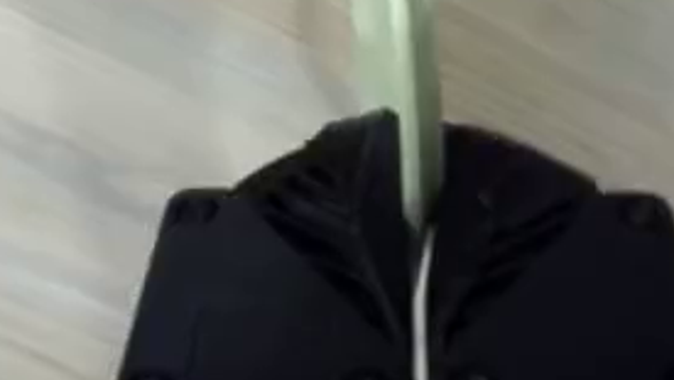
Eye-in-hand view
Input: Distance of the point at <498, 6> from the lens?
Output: Measured from the camera, the point at <498, 6> is 37 centimeters away.
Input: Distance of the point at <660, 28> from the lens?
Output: Measured from the camera, the point at <660, 28> is 36 centimeters away.
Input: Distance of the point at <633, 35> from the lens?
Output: Measured from the camera, the point at <633, 35> is 37 centimeters away.
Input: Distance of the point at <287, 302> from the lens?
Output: Measured from the camera, the point at <287, 302> is 14 centimeters away.
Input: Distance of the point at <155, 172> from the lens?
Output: Measured from the camera, the point at <155, 172> is 42 centimeters away.
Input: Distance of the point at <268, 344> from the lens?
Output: Measured from the camera, the point at <268, 344> is 13 centimeters away.
